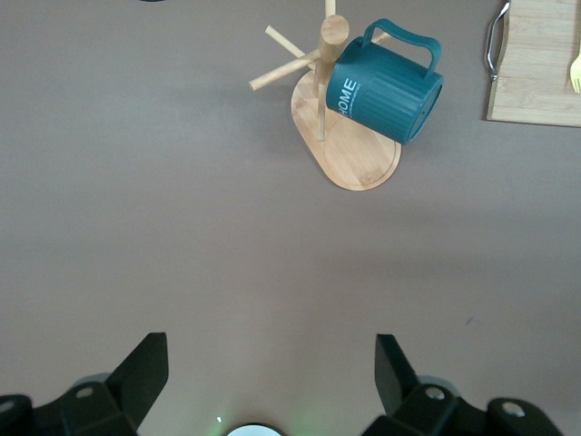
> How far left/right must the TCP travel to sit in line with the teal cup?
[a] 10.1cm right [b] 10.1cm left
[a] 10.1cm right
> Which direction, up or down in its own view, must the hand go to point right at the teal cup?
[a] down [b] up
[b] up
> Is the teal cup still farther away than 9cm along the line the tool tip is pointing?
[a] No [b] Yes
[b] Yes
